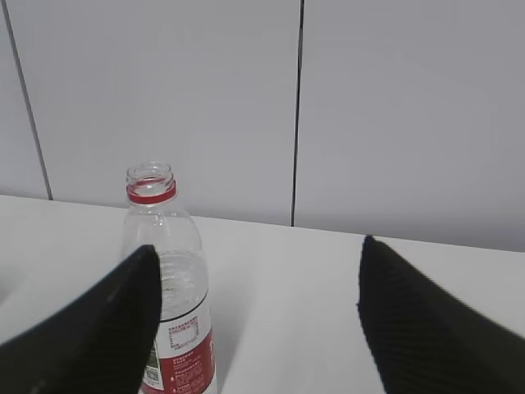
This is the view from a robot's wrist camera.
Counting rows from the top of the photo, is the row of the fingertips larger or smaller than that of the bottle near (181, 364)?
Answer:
smaller
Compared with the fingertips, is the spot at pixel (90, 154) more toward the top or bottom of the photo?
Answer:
top
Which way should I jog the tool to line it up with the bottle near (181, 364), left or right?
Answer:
left
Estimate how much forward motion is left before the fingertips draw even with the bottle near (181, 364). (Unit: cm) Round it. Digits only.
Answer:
12
